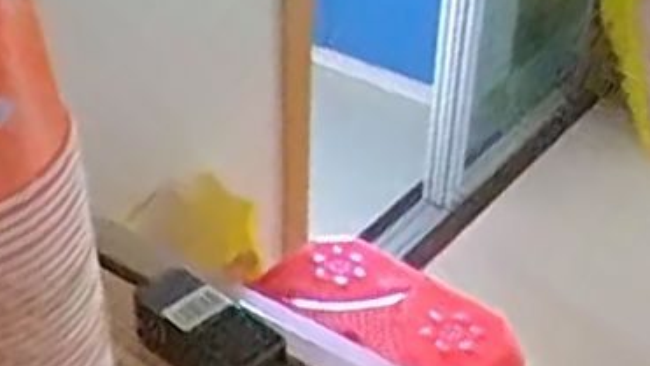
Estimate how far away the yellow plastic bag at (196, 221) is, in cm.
139.4
